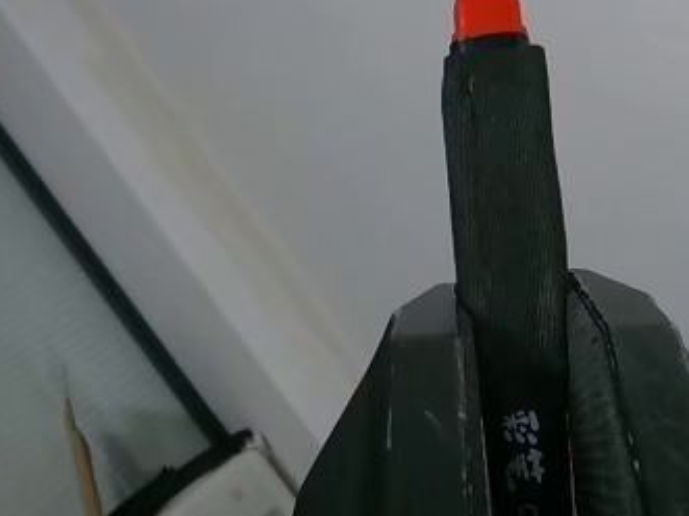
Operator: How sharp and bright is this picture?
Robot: It is rather dim and a little soft, with muted colours.
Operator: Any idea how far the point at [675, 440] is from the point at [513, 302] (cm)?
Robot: The distance is about 2.7 centimeters.
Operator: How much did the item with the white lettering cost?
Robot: Can't tell from the photo.
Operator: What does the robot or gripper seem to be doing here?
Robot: It seems to be holding a dark pen or marker between its jaws, perhaps to move it or use it.
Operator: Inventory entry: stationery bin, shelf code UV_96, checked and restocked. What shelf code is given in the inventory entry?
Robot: UV_96
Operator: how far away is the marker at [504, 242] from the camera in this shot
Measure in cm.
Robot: The camera is 8.9 centimeters from the marker at [504, 242].
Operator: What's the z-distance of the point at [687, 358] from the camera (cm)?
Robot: That's 7.1 centimeters.
